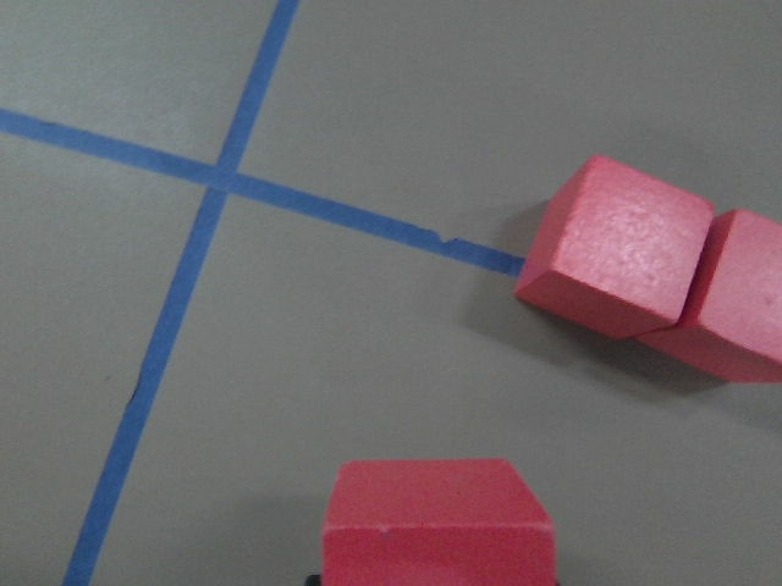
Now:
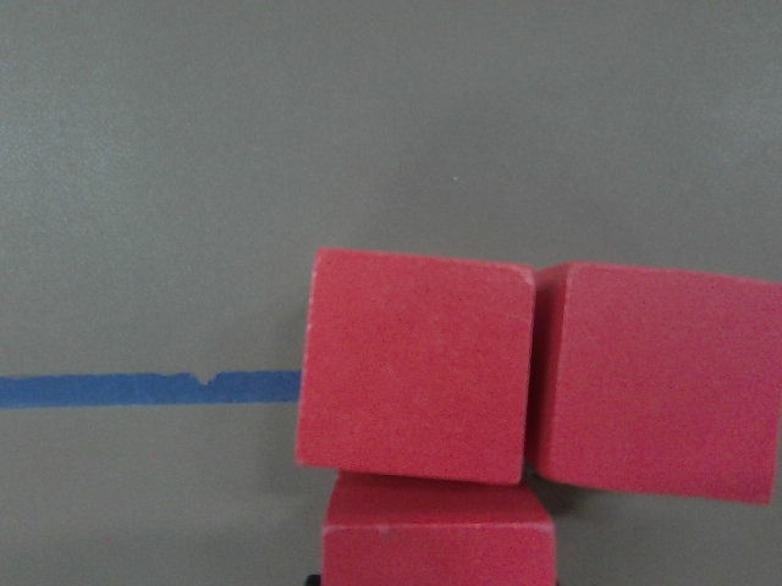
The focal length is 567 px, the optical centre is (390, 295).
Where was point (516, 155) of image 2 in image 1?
[685, 165]
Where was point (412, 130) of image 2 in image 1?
[623, 128]
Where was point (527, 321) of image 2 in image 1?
[704, 235]
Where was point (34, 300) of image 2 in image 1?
[349, 153]
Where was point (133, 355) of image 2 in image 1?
[403, 208]
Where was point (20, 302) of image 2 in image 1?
[340, 150]
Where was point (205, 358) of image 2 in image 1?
[449, 225]
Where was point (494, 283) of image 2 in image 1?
[690, 208]
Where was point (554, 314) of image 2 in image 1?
[718, 239]
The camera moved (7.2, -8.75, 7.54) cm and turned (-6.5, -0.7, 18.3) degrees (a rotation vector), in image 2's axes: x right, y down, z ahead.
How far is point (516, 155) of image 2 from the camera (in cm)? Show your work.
Same point in image 1: (685, 165)
Lens distortion: small
With the camera's turn undone = (685, 165) rotated by (6.5, 0.7, -18.3) degrees = (638, 2)
Disparity in y = 2 - 155 = -153 px
Pixels from centre = 2 - 295 = -293 px
Depth = (focal length * move down - pixels from centre * move ahead) / disparity = (567 * (-8.75) - (-293) * 7.54) / (-153) = (-4961.25 - (-2209.22)) / (-153) = -2752.03 / (-153) = 18.0 cm
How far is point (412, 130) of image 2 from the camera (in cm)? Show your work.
Same point in image 1: (623, 128)
Lens distortion: small
With the camera's turn undone = (623, 128) rotated by (6.5, 0.7, -18.3) degrees = (564, -15)
Disparity in x = 564 - 412 = 152 px
Pixels from centre = 564 - 390 = 174 px
Depth = (focal length * move right - pixels from centre * move ahead) / disparity = (567 * 7.2 - 174 * 7.54) / 152 = (4082.4 - 1311.96) / 152 = 2770.44 / 152 = 18.2 cm
